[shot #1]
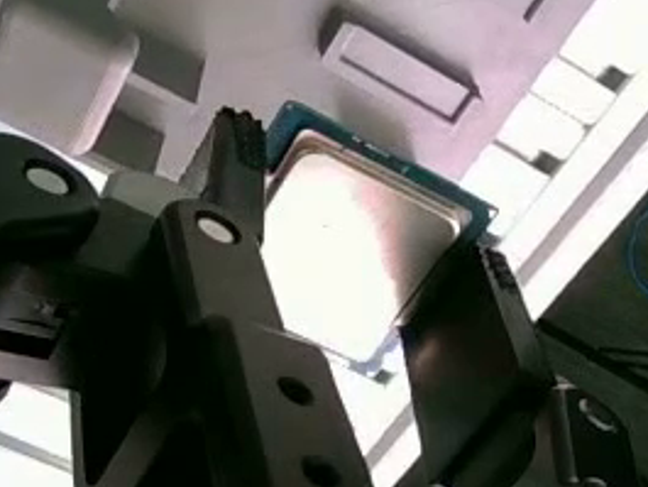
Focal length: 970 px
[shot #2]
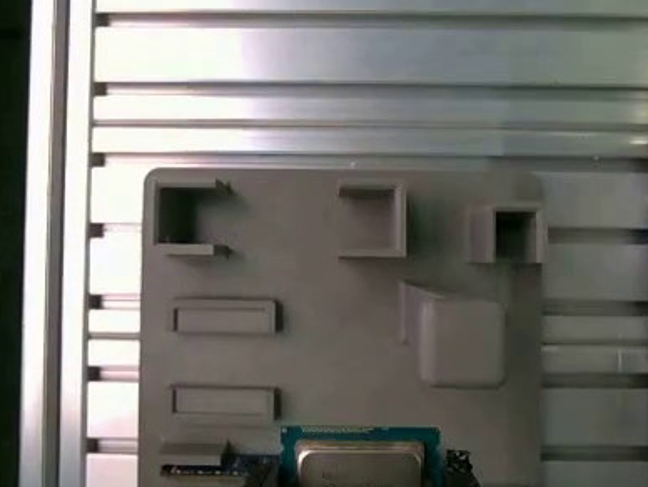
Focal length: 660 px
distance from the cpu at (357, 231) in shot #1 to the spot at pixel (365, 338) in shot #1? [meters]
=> 0.019 metres.
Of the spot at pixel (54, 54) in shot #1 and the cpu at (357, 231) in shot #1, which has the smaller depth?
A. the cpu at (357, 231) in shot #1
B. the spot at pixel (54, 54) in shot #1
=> A
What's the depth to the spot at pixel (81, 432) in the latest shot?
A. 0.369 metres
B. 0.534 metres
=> A
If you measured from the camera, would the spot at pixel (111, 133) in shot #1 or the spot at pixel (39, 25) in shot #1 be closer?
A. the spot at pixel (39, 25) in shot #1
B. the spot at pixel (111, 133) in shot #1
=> A
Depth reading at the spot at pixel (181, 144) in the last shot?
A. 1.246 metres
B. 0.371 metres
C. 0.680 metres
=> B
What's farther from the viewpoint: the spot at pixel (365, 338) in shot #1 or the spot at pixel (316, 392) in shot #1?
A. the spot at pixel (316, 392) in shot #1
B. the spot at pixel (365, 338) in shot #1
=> B
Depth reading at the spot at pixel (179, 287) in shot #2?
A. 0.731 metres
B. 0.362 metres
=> B
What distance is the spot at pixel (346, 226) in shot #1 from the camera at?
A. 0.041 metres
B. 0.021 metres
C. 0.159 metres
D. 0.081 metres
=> C
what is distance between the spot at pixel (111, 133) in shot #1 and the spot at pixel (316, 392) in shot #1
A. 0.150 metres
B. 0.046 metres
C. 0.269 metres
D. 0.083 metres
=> C
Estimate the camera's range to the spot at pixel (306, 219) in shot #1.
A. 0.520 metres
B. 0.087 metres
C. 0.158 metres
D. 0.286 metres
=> C
